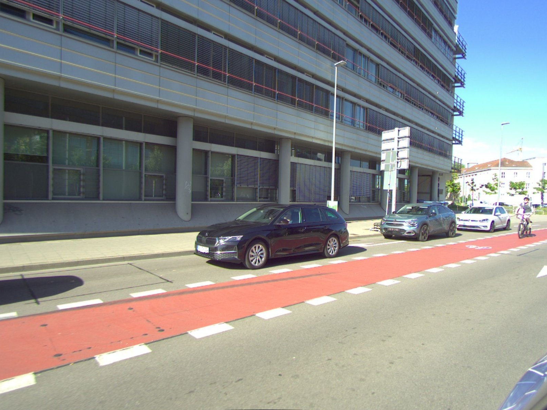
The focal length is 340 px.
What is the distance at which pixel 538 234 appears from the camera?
16.6 metres

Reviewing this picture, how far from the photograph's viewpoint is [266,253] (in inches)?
307

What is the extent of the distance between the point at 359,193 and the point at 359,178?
1.04 meters

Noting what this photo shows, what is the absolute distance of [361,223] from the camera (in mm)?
19550

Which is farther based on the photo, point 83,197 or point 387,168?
point 387,168

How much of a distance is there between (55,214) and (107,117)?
363 centimetres

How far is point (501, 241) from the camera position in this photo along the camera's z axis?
44.3 ft

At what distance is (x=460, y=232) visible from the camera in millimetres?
17227

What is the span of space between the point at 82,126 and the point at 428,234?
1334 centimetres

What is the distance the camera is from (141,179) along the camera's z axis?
1262 cm

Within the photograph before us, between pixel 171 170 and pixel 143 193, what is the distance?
1.64 m

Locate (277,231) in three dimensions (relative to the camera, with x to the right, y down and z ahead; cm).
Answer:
(9, 59, 801)

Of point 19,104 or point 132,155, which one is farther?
point 132,155

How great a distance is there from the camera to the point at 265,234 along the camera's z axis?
25.0ft

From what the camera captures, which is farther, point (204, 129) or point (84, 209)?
point (204, 129)

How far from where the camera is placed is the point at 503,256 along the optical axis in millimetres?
9815

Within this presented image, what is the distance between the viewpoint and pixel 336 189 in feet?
72.5

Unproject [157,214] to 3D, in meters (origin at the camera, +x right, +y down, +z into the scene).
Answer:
(-4.32, 0.32, 12.56)

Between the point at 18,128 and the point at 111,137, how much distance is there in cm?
266

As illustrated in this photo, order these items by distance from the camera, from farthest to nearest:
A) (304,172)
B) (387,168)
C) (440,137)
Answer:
(440,137) → (304,172) → (387,168)

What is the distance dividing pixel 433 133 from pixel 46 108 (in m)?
30.9

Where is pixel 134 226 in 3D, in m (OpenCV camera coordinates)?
(-4.78, 0.70, 11.56)

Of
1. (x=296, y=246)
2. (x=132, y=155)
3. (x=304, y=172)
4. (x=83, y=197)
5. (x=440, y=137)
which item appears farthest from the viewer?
(x=440, y=137)
